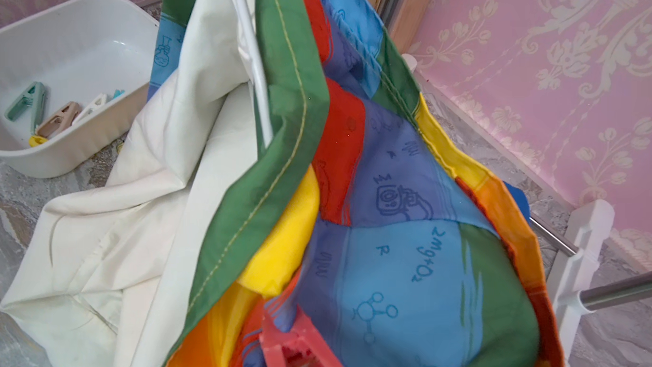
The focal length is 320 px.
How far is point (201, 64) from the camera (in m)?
0.185
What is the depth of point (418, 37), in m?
0.593
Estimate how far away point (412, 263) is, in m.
0.140
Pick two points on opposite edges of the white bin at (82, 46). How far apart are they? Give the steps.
Real span ≈ 18.1 cm
Edge pixels: (22, 19), (83, 160)
Span in the image = √((83 − 22)² + (160 − 19)²) = 154 px
